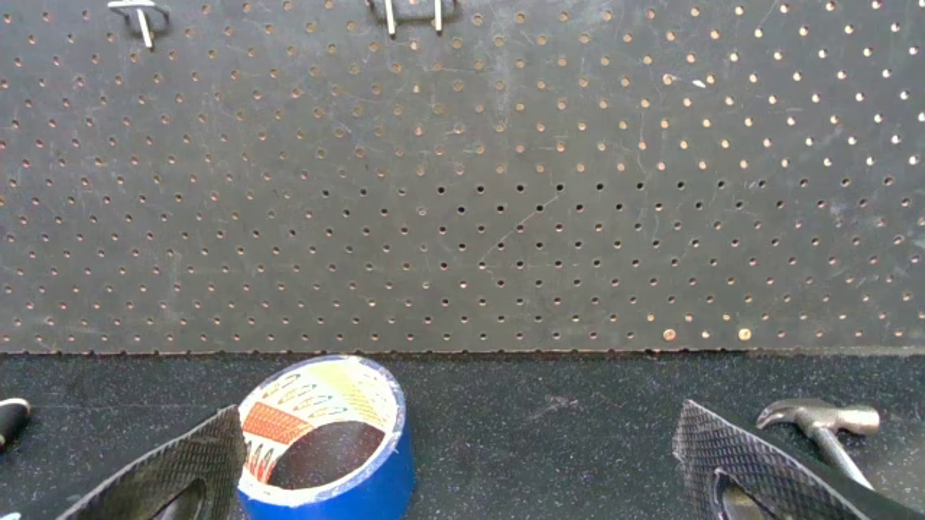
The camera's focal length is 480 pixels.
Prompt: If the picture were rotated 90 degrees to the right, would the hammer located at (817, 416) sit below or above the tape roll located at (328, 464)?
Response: below

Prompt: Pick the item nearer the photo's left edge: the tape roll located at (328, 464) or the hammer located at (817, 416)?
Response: the tape roll

